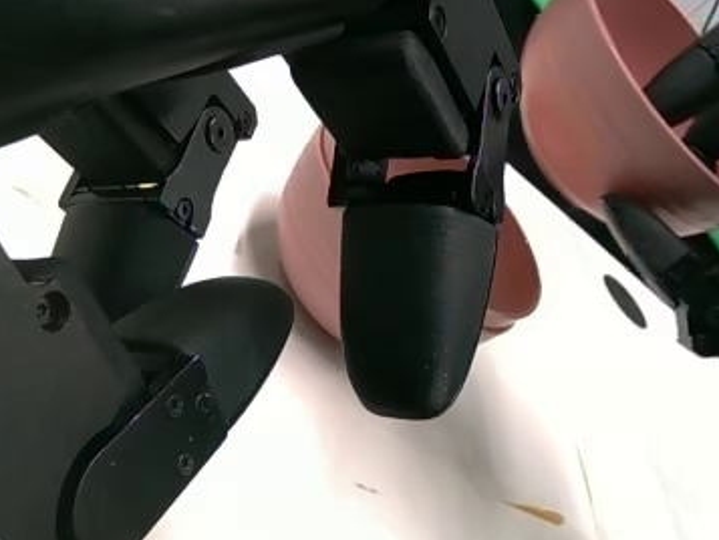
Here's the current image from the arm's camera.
How far away does the held bowl seen at (x=623, y=97) sit from the point where this was shot? A rough figure will do.
252 mm.
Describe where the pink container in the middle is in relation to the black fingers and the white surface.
It is on the white surface, partly hidden behind the black fingers.
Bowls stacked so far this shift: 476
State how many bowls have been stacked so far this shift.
476 bowls
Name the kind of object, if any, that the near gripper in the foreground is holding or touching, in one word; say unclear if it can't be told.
Unclear
What's the 3D distance the spot at pixel (x=242, y=466) to the held bowl seen at (x=623, y=97)? A rough figure will do.
172 mm.
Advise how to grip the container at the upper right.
Pinch its rim gently between the fingers and keep it level.
